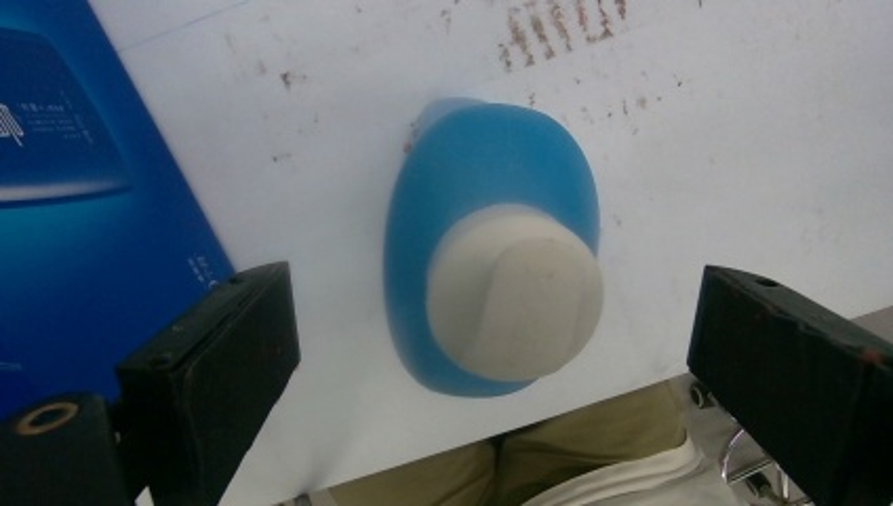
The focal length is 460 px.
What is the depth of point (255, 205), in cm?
26.5
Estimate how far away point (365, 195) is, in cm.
26.8
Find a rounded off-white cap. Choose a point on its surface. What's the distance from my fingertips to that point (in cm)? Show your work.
Where the fingertips would meet: at (485, 284), depth ≈ 11.4 cm
Rounded off-white cap: at (512, 302), depth ≈ 7.5 cm
Forward = object depth − fingertip depth = 7.5 − 11.4 = -3.9 cm
Right of the fingertips ≈ 0.1 cm
Down from the fingertips ≈ 0.1 cm
Total distance = √(forward² + right² + down²) = √((-3.9)² + 0.1² + 0.1²) = 3.9 cm
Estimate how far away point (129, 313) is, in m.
0.184
